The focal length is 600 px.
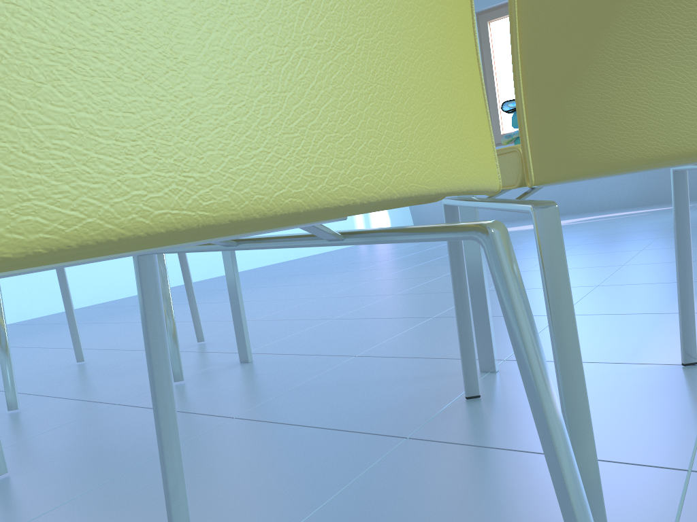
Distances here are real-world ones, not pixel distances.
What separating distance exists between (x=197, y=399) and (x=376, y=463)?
1.78ft

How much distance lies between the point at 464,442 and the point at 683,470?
262mm

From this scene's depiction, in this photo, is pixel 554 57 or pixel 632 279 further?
pixel 632 279

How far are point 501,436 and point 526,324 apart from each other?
20.1 inches

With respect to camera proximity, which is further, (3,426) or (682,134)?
(3,426)

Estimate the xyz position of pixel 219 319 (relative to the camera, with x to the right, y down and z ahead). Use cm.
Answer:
(-48, 22, 225)

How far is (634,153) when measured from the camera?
53 centimetres

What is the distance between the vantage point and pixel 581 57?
53cm

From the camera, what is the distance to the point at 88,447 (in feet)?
3.35

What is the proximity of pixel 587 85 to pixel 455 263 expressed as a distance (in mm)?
439

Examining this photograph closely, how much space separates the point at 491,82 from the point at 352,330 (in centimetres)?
461

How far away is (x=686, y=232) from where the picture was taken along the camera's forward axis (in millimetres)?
949

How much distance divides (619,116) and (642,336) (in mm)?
797

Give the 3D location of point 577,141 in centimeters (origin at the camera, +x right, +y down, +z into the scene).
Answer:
(20, -11, 54)

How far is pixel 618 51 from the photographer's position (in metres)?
0.53

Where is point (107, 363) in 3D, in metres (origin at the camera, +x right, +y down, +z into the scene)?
(-0.69, 0.29, 1.72)

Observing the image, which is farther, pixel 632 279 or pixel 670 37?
pixel 632 279

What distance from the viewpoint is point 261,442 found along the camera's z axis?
92 centimetres

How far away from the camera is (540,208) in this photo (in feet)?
1.81

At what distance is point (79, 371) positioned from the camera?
167 cm

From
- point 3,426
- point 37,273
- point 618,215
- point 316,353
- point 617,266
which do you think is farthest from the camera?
point 618,215

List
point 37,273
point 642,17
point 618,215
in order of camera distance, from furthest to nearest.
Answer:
point 618,215 → point 37,273 → point 642,17

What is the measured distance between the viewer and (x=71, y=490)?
85cm
